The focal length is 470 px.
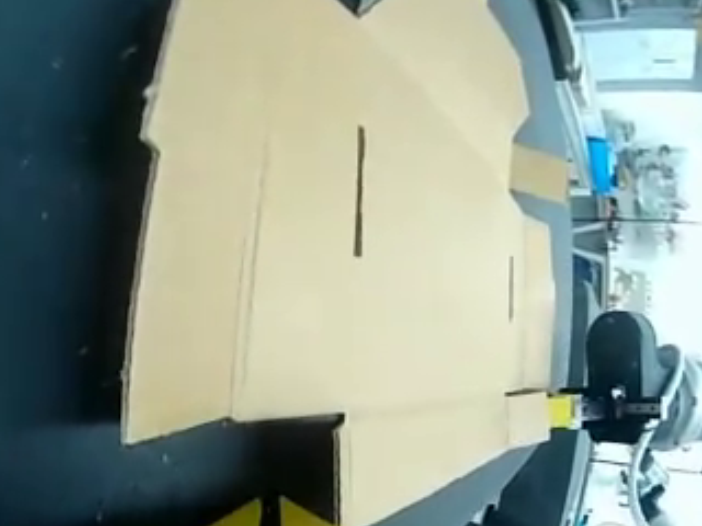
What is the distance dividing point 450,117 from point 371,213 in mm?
106

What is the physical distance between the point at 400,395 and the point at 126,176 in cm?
12.0

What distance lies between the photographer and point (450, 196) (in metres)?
0.215

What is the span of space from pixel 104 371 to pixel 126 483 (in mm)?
23

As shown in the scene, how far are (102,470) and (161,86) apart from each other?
0.070 metres

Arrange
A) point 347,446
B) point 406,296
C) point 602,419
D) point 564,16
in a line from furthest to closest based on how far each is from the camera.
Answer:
1. point 564,16
2. point 602,419
3. point 406,296
4. point 347,446

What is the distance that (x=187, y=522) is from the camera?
8.5 centimetres

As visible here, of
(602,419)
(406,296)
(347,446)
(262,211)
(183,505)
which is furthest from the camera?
(602,419)

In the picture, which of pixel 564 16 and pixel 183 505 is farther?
pixel 564 16

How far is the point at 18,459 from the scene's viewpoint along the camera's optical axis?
0.056 m

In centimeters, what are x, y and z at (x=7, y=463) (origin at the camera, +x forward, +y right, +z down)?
(5.4, -5.5, 3.1)

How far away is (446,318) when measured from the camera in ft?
0.657

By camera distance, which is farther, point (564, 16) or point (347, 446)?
point (564, 16)

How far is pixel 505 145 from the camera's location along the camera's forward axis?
1.020 feet

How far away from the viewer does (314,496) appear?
4.76 inches

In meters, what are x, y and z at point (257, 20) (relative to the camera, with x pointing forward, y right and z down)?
(0.105, -0.021, -0.063)

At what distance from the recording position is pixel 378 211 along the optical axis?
0.511 feet

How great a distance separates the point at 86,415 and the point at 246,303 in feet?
0.138

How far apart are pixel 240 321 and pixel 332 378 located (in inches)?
1.61

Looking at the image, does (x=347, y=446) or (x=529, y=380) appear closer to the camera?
(x=347, y=446)

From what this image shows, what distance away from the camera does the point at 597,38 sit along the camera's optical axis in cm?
328.7

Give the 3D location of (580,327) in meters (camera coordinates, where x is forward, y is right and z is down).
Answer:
(1.062, 0.585, 0.138)

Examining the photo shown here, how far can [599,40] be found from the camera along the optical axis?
3301 mm
